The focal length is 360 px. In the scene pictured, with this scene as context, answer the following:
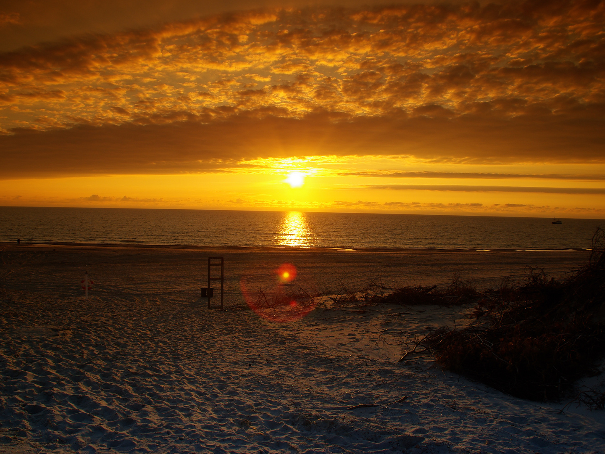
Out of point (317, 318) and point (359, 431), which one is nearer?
point (359, 431)

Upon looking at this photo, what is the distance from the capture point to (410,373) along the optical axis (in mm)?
6198

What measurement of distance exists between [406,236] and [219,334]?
66.3m

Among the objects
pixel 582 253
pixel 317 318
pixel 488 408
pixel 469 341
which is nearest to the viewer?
pixel 488 408

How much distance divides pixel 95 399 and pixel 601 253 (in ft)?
30.8

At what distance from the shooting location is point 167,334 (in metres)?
9.01

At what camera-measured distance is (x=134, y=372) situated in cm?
640

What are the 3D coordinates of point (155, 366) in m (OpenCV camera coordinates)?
(-2.79, 2.66, 6.71)

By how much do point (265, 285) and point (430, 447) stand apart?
14005mm

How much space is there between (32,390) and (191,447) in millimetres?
3215

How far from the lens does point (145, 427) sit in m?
4.57

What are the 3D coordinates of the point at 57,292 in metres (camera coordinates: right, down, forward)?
(-10.31, 2.78, 14.79)

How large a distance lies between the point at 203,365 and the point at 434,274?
58.5 ft

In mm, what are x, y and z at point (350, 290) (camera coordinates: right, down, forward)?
(2011, 2707, 15112)

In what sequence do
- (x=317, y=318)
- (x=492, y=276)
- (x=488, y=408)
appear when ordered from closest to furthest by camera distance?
(x=488, y=408) < (x=317, y=318) < (x=492, y=276)

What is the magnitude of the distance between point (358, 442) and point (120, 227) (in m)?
82.7

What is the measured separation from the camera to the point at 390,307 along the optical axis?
414 inches

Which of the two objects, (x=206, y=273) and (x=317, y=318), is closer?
(x=317, y=318)

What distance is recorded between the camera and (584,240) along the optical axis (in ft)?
224

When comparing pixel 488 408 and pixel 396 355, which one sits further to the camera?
pixel 396 355

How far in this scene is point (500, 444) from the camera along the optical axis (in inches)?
162

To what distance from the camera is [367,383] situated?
5.87 m

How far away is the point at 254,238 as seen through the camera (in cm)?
6015
